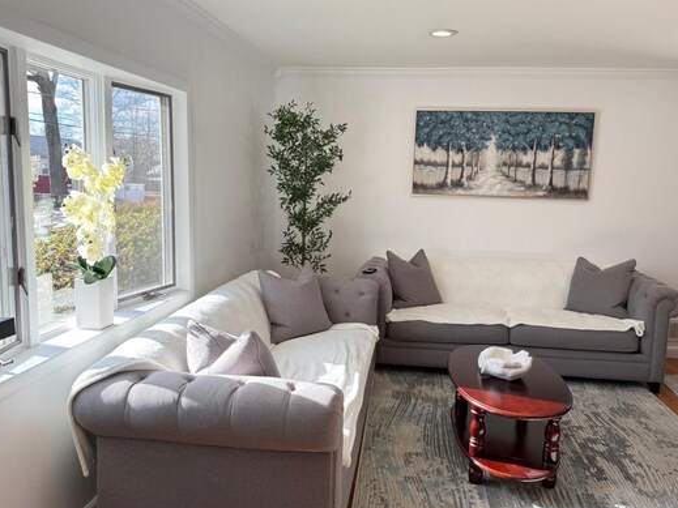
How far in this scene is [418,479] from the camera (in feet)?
8.67

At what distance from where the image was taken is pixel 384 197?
192 inches

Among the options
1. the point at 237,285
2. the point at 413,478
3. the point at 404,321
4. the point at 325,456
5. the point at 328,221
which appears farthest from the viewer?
the point at 328,221

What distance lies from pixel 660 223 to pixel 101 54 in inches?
177

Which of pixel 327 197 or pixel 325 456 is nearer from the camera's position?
pixel 325 456

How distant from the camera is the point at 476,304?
4.48 meters

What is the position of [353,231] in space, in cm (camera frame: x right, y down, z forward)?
(14, -21, 497)

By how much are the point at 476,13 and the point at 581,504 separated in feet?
8.61

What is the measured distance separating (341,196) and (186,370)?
2.82 m

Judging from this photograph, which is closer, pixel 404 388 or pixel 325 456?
pixel 325 456

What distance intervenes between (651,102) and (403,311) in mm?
2771

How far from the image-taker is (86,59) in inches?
87.2

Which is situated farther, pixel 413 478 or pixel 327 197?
pixel 327 197

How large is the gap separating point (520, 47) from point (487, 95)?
0.88 m

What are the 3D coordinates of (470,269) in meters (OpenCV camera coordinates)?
(1.16, 0.14, 4.63)

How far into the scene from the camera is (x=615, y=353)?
12.6 ft

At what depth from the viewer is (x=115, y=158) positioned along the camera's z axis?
2.43 meters

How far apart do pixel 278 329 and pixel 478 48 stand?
2478mm

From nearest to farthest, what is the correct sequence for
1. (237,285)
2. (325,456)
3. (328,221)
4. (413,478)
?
(325,456) → (413,478) → (237,285) → (328,221)

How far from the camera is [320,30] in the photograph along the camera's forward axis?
11.3ft

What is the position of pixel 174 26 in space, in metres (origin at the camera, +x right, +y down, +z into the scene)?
(-0.92, -1.27, 2.92)

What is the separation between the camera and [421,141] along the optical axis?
4740mm

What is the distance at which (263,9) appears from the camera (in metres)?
3.05
